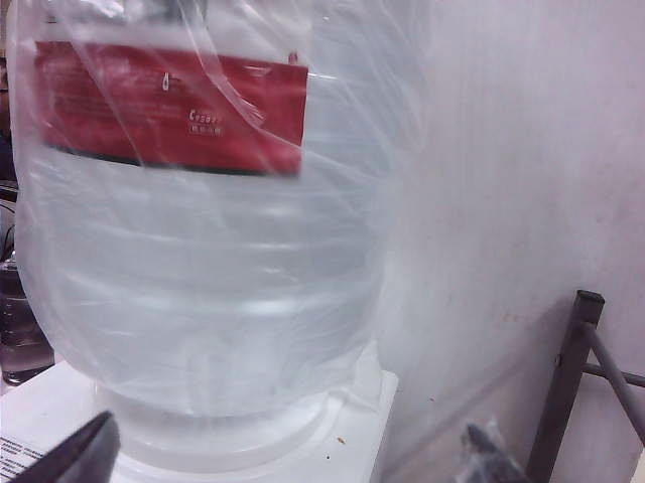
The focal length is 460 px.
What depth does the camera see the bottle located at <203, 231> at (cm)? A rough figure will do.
It's about 24 cm away.
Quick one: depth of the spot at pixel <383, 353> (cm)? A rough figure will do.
That's 50 cm.
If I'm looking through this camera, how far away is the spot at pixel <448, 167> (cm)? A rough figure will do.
43 cm or so.
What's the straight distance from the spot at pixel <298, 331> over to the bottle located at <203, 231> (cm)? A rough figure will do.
I'd say 9 cm.
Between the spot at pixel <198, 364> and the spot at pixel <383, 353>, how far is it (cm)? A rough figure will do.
27 cm
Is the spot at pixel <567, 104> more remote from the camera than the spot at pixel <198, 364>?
yes
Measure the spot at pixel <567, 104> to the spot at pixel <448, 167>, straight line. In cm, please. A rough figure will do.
11 cm
